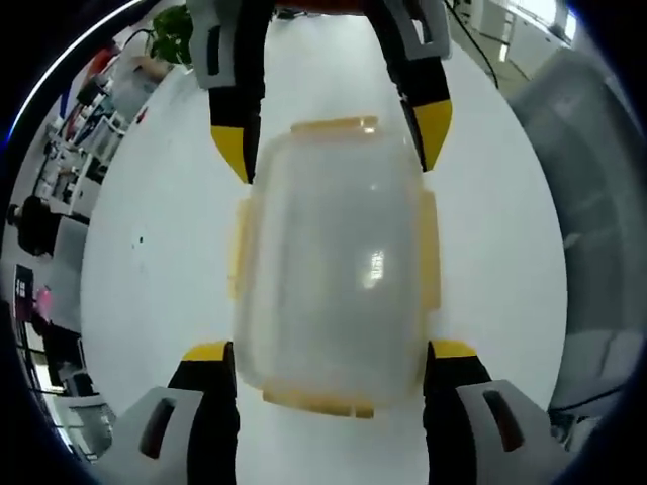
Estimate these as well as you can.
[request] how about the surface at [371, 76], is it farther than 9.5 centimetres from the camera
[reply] yes
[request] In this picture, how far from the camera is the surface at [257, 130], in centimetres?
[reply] 11.1 centimetres from the camera.
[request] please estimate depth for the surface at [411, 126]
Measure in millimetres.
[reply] The surface at [411, 126] sits about 96 millimetres away.
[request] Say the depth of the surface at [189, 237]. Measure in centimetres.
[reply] Roughly 22.7 centimetres from the viewpoint.
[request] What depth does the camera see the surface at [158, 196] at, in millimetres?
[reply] It's about 271 millimetres away.
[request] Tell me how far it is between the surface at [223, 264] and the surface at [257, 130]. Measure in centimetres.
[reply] approx 14.6 centimetres
